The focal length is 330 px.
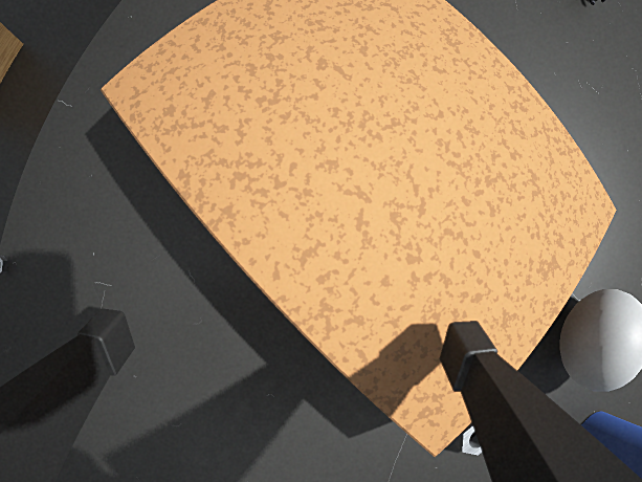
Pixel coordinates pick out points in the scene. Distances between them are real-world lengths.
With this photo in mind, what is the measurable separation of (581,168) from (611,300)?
0.064m

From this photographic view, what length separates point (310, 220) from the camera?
9.8 centimetres

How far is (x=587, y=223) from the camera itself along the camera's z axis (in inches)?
4.25

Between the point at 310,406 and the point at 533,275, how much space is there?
106 millimetres

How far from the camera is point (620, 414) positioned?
0.477 ft

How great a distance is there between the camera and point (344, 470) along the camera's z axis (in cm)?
12.9

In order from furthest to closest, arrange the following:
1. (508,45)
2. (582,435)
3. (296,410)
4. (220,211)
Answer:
(508,45) > (296,410) > (220,211) > (582,435)

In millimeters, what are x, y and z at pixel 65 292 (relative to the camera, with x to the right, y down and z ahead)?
(-125, 26, 124)

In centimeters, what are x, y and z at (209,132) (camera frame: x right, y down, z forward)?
(-3.6, -3.5, 9.8)

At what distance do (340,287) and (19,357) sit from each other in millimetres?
182

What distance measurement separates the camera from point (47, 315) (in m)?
0.122

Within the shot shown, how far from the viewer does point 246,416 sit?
12.8cm

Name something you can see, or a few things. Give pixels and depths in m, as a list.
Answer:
- box [372,178]: 0.101 m
- nut [0,265]: 0.120 m
- cylinder [622,439]: 0.105 m
- ball [605,340]: 0.102 m

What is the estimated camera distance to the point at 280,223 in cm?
9.7

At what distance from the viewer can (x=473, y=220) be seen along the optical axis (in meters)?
0.103

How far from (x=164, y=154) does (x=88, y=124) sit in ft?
0.276

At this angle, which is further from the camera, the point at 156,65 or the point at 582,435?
the point at 156,65

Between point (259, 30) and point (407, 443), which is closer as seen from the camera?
point (259, 30)
